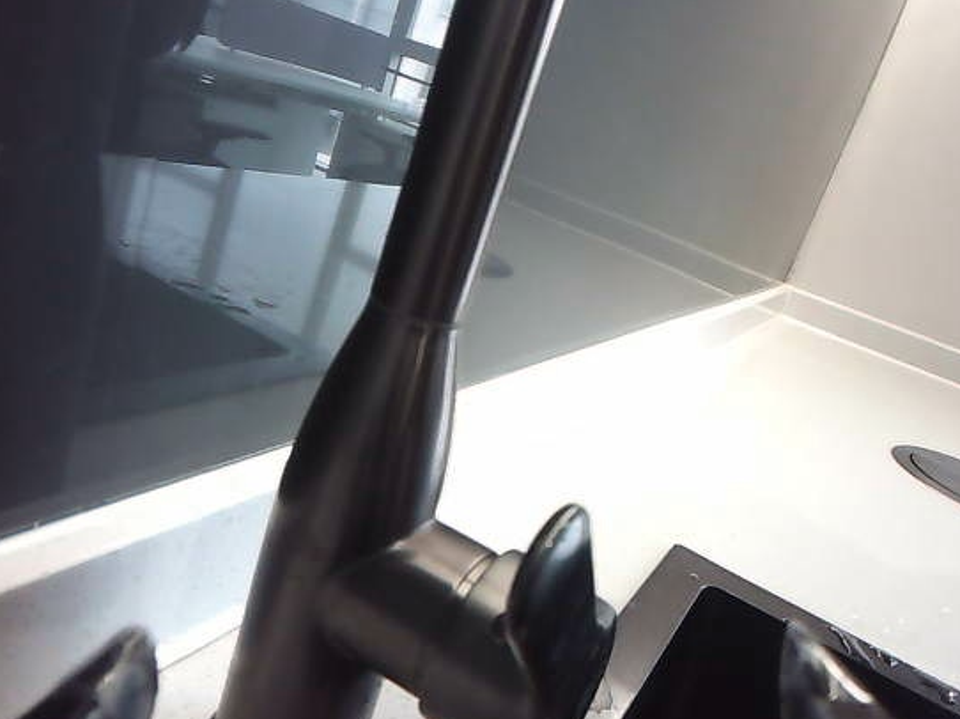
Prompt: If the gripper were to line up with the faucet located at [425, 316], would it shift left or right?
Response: left

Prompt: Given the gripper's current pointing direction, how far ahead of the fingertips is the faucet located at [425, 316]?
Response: 107 millimeters

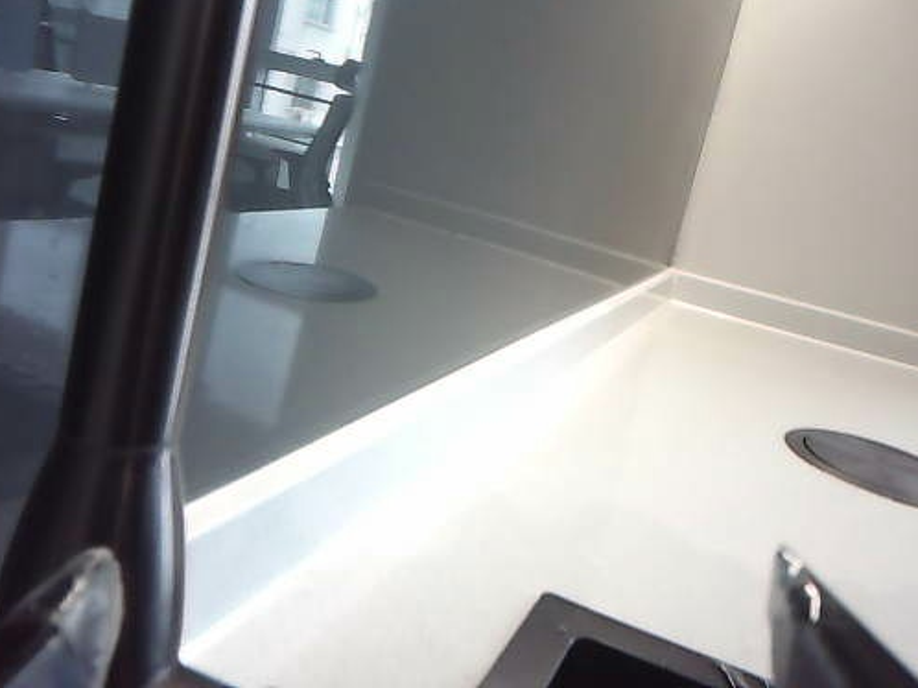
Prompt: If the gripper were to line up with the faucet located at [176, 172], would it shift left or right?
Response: left

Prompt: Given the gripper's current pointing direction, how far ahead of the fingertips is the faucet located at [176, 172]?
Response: 92 millimeters

